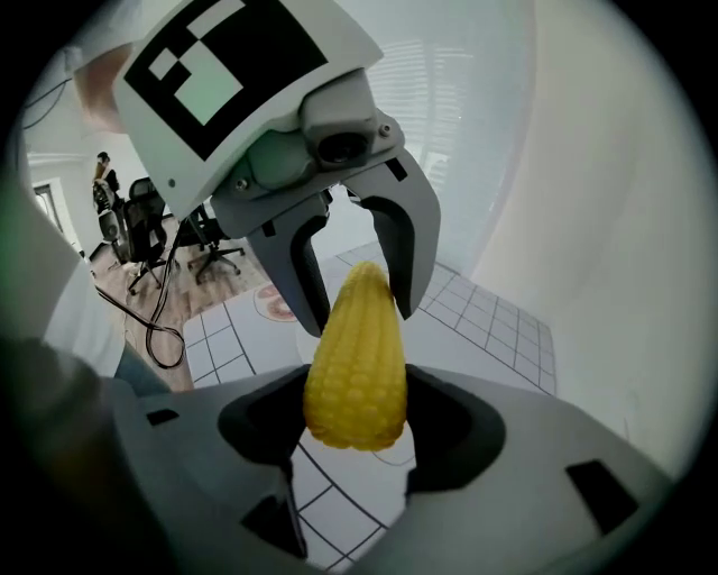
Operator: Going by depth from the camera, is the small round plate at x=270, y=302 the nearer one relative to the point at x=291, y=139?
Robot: nope
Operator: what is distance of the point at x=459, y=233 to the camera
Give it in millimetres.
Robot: Estimated at 425 millimetres.
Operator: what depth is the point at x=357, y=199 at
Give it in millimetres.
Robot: The depth is 98 millimetres.
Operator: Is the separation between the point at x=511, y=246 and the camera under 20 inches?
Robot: yep
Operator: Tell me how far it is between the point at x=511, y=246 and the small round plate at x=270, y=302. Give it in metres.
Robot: 0.554 metres
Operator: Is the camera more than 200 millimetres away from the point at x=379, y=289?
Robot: nope
